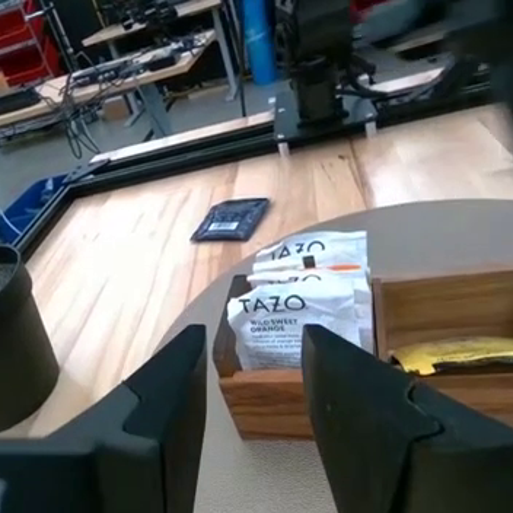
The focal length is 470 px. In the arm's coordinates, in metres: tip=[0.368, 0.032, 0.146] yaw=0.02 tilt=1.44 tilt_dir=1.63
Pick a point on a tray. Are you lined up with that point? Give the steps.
Tray: at (254, 394)
Where the gripper would land if it went straight down: below the image
Error right in the image ≈ -0.018 m
Error up in the image ≈ 0.095 m
Image right, in the arm's axes = (cos(yaw), sin(yaw)) = (cos(0.02), sin(0.02)) = (1.000, 0.020)
Image up, in the arm's axes = (-sin(yaw), cos(yaw)) = (-0.020, 1.000)
Move = error right × image right + error up × image up = -0.018 × (1.000, 0.020) + 0.095 × (-0.020, 1.000) = (-0.020, 0.095) m
Target = tip + move = (0.368, 0.032) + (-0.020, 0.095) = (0.348, 0.127) m
Distance to move = √((-0.020)² + 0.095²) = 0.097 m
Lined up (within 0.02 m)? 0.097 ≥ 0.02, so no
